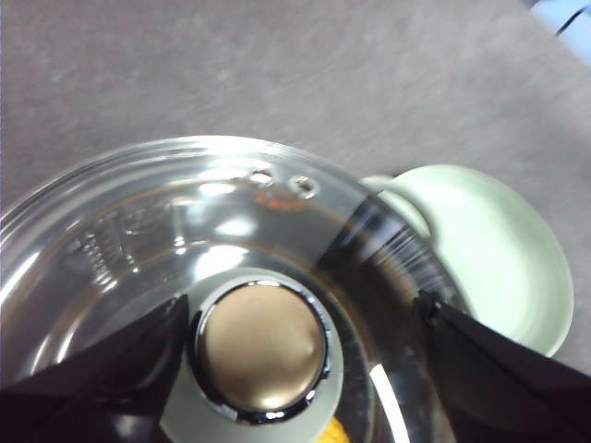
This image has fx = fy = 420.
Along the viewing direction, how far away is the spot at (416, 187)?
Roughly 42.4 cm.
What's the depth of the spot at (428, 55) in this frame?
Roughly 56.0 cm.
Looking at this photo, what's the depth of the spot at (43, 82)?
Roughly 38.7 cm.
Find the depth of the spot at (359, 364).
Roughly 25.5 cm.
